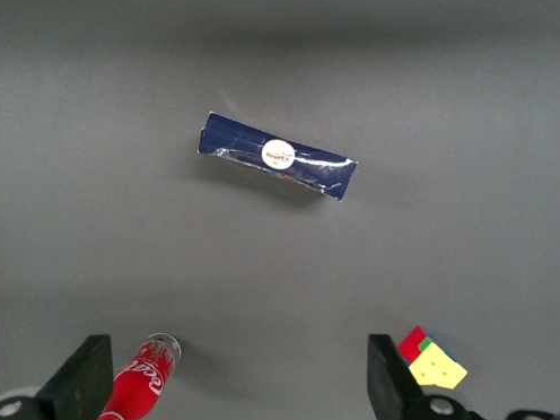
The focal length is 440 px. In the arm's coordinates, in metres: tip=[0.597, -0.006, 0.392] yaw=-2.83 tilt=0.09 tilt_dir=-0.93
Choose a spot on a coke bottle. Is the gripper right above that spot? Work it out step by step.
Coke bottle: at (136, 392)
Spot straight below the gripper: (266, 220)
Gap right in the image ≈ -0.136 m
Gap up in the image ≈ -0.163 m
Image right, in the arm's axes = (cos(yaw), sin(yaw)) = (cos(-2.83), sin(-2.83)) = (-0.952, -0.307)
Image up, in the arm's axes = (-sin(yaw), cos(yaw)) = (0.307, -0.952)
Move = gap right × image right + gap up × image up = -0.136 × (-0.952, -0.307) + (-0.163) × (0.307, -0.952) = (0.079, 0.197) m
Target = tip + move = (0.597, -0.006) + (0.079, 0.197) = (0.676, 0.191) m
Length of the move = √(0.079² + 0.197²) = 0.212 m
Lined up (within 0.02 m)? 0.212 ≥ 0.02, so no
